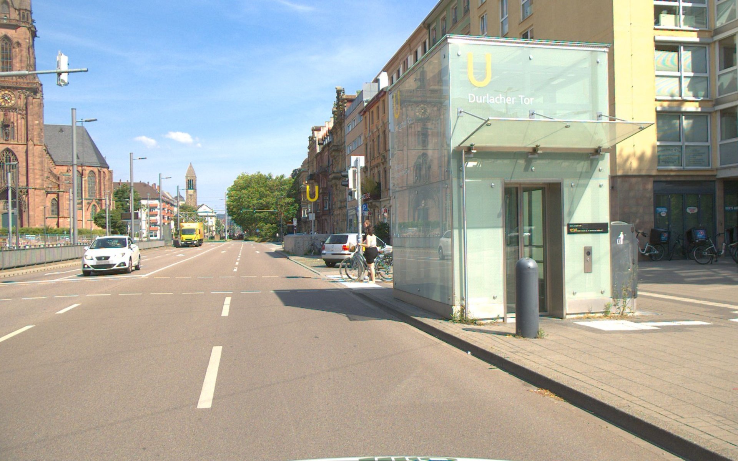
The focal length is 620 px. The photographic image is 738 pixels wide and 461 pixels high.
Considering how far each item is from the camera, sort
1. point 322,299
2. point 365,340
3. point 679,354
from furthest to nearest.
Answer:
point 322,299
point 365,340
point 679,354

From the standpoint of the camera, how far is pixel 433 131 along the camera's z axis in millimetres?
10320

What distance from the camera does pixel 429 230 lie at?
35.4ft

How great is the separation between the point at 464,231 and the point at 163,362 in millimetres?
4712

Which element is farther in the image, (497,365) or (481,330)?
(481,330)

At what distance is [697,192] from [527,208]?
18413 millimetres

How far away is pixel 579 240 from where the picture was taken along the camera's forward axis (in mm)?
10098

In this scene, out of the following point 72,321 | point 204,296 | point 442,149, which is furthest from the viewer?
point 204,296

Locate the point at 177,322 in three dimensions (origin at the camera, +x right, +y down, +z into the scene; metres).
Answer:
(-3.32, 1.54, 10.41)

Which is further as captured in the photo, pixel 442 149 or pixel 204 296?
pixel 204 296

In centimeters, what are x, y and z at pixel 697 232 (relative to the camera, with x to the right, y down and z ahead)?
(1148, 21, 2213)

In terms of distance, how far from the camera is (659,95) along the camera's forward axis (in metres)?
25.2

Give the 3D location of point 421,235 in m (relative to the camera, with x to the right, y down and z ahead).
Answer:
(0.82, 0.14, 11.06)

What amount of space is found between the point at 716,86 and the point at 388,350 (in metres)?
23.5

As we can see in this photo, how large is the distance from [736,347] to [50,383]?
301 inches

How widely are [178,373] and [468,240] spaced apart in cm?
465

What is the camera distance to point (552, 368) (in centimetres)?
627

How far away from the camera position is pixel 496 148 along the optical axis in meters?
9.66

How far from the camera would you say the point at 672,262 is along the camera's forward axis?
22609 millimetres

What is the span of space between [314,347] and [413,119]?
4.95 meters

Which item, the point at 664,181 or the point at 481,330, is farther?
the point at 664,181

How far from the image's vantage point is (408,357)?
7384 mm

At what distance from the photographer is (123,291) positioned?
15.5m
